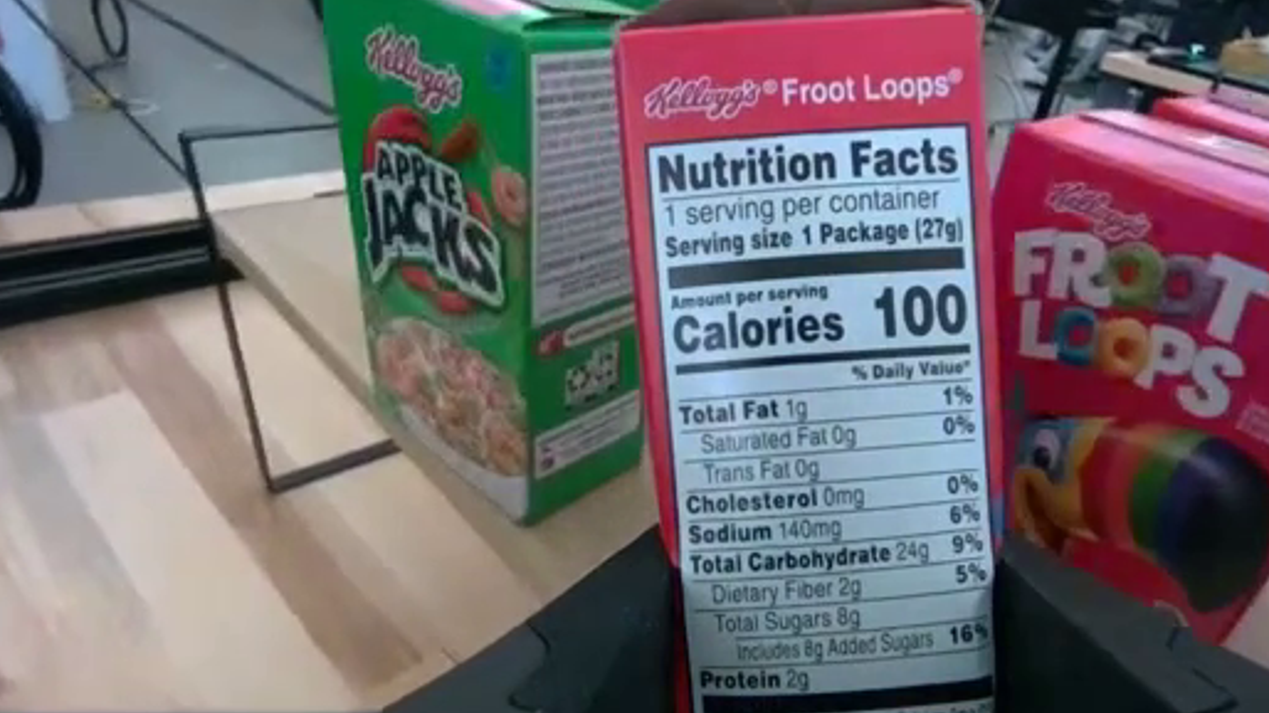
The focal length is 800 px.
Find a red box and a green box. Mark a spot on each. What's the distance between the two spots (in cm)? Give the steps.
Red box: at (825, 420), depth: about 9.2 cm
Green box: at (480, 223), depth: about 17.0 cm
Gap in the image plane: about 7.9 cm
Depth gap = 17.0 - 9.2 = 7.8 cm
Distance = sqrt(gap in the image plane^2 + depth gap^2) = sqrt(7.9^2 + 7.8^2) = 11.1 cm
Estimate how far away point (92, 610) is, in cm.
33.9
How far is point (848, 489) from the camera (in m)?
0.092
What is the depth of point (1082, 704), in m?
0.072
